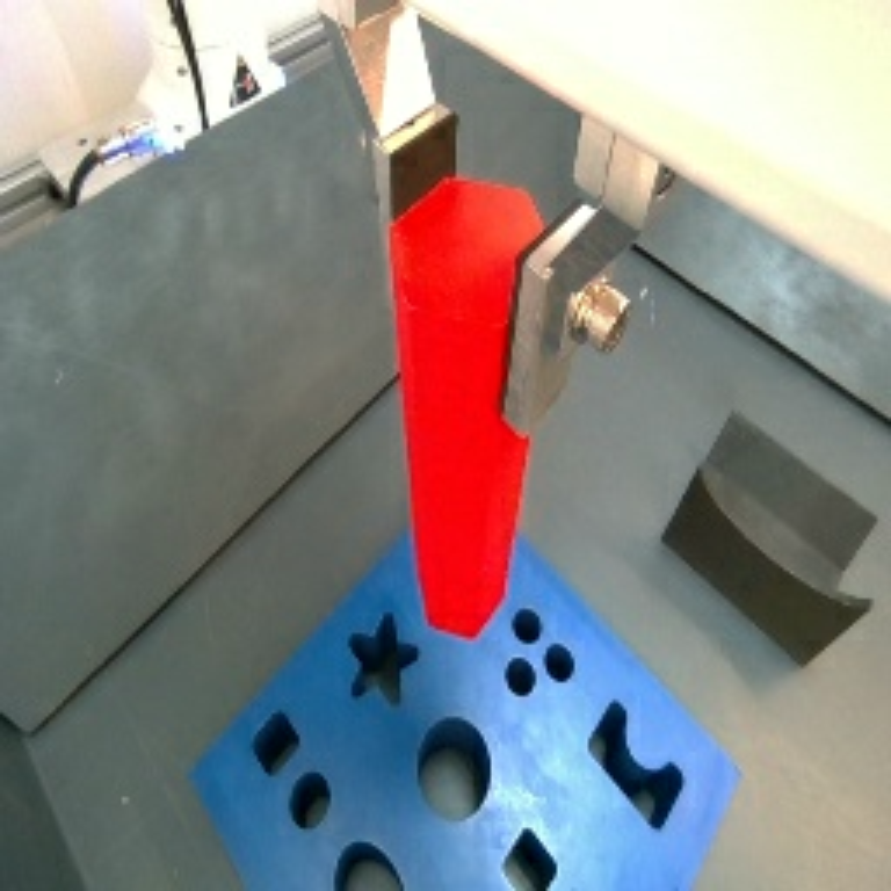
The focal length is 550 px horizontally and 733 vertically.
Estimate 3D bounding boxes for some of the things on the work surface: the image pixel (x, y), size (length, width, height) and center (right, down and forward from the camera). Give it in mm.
- black curved block: [770, 534]; [117, 108, 62]; [252, 44, 419] mm

